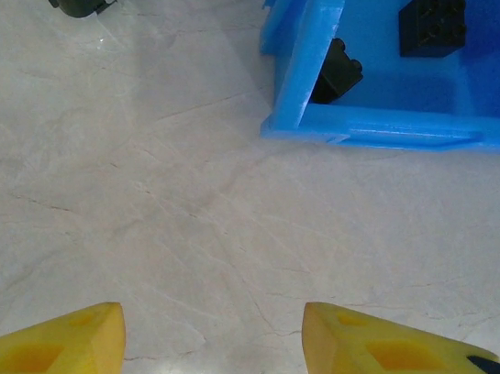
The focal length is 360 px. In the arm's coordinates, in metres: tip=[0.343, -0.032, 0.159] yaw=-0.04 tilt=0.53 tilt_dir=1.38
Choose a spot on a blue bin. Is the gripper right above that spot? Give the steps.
Blue bin: at (447, 103)
Going straight down, the gripper lands at: (192, 256)
Gap right in the picture ~ 0.173 m
Gap up in the picture ~ 0.101 m
Picture right, in the arm's axes = (cos(yaw), sin(yaw)) = (cos(-0.04), sin(-0.04)) = (0.999, -0.040)
Picture up, in the arm's axes = (-sin(yaw), cos(yaw)) = (0.040, 0.999)
Move = gap right * picture right + gap up * picture up = 0.173 * (0.999, -0.040) + 0.101 * (0.040, 0.999) = (0.177, 0.094) m
New position = tip + move = (0.343, -0.032) + (0.177, 0.094) = (0.520, 0.062) m
Length of the move = sqrt(0.177**2 + 0.094**2) = 0.200 m
Lined up (within 0.02 m)? 0.200 >= 0.02, so no
